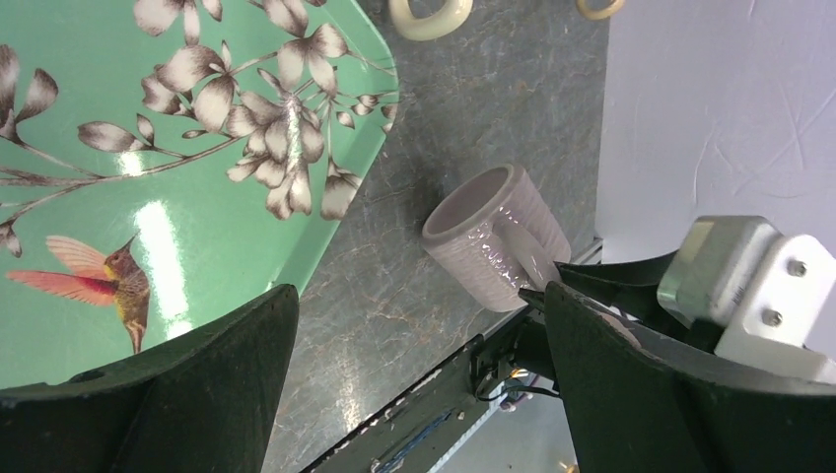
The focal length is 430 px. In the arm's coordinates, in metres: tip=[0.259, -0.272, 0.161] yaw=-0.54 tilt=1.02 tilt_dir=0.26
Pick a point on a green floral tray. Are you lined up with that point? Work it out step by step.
Green floral tray: at (198, 112)
Going straight down, the gripper lands at: (228, 232)
Gap right in the picture ~ -0.011 m
Gap up in the picture ~ 0.067 m
Picture right, in the arm's axes = (cos(yaw), sin(yaw)) = (cos(-0.54), sin(-0.54)) = (0.858, -0.514)
Picture up, in the arm's axes = (-sin(yaw), cos(yaw)) = (0.514, 0.858)
Move = gap right * picture right + gap up * picture up = -0.011 * (0.858, -0.514) + 0.067 * (0.514, 0.858) = (0.025, 0.063) m
Goal = tip + move = (0.259, -0.272) + (0.025, 0.063) = (0.284, -0.209) m
Length of the move = sqrt(0.025**2 + 0.063**2) = 0.068 m
Lined up (within 0.02 m)? 0.068 >= 0.02, so no
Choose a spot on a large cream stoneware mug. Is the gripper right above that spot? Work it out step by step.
Large cream stoneware mug: at (492, 234)
Going straight down, the gripper lands at: (228, 232)
Gap right in the picture ~ 0.155 m
Gap up in the picture ~ -0.014 m
Picture right, in the arm's axes = (cos(yaw), sin(yaw)) = (cos(-0.54), sin(-0.54)) = (0.858, -0.514)
Picture up, in the arm's axes = (-sin(yaw), cos(yaw)) = (0.514, 0.858)
Move = gap right * picture right + gap up * picture up = 0.155 * (0.858, -0.514) + (-0.014) * (0.514, 0.858) = (0.126, -0.092) m
Goal = tip + move = (0.259, -0.272) + (0.126, -0.092) = (0.385, -0.364) m
Length of the move = sqrt(0.126**2 + (-0.092)**2) = 0.156 m
Lined up (within 0.02 m)? 0.156 >= 0.02, so no
